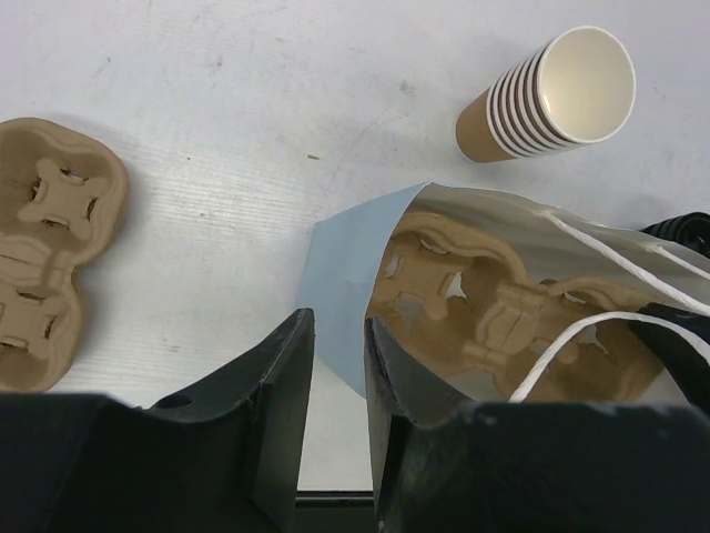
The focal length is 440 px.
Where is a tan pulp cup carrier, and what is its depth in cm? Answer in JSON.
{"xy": [62, 182], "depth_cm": 36.9}
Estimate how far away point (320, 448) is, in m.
0.462
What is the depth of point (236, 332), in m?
0.433
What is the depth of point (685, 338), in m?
0.213
